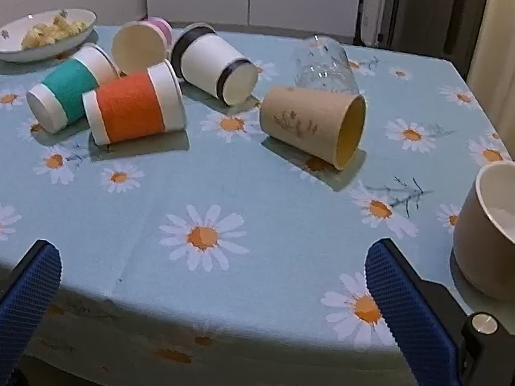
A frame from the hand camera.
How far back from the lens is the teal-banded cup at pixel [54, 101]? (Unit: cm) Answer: 37 centimetres.
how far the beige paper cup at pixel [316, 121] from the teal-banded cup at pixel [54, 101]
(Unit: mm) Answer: 257 millimetres.
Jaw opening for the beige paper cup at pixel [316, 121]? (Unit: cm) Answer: 6 centimetres.
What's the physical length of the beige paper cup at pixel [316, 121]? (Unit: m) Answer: 0.10 metres.
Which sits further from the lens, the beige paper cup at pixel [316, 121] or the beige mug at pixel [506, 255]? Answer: The beige paper cup.
